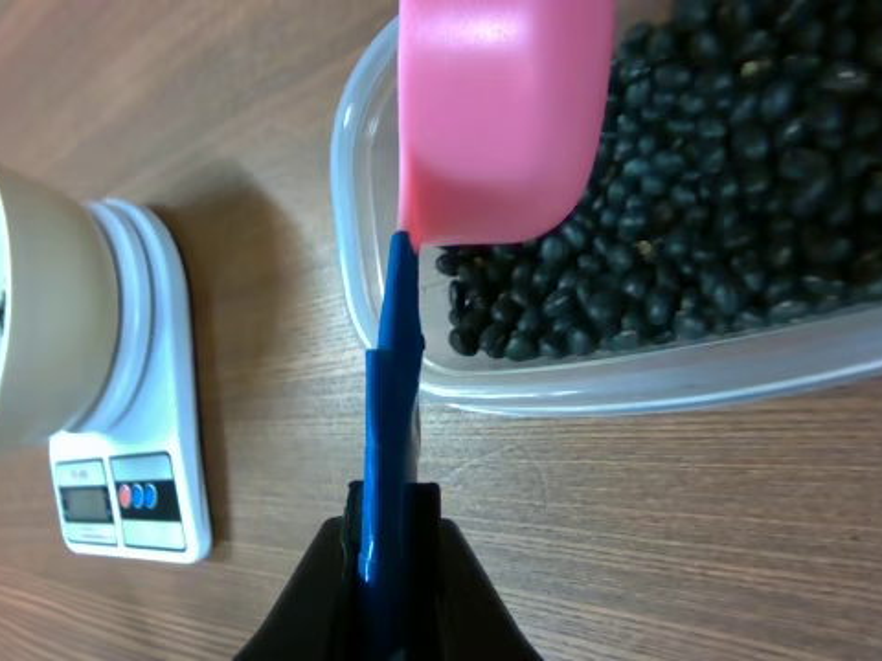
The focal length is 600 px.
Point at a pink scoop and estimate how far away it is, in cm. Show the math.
Pixel: (504, 61)
Edge pixels: (399, 123), (601, 123)
Span in pixels = 601 − 399 = 202 px
Real span ≈ 3.8 cm
Depth = focal length × real span ÷ span in pixels = 600 × 3.8 ÷ 202 = 11.3 cm
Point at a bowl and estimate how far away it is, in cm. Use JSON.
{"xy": [6, 241], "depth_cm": 26.2}
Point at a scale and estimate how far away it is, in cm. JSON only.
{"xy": [125, 456], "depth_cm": 34.7}
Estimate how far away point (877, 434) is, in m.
0.160
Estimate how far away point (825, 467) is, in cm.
16.6
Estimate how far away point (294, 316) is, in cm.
29.7
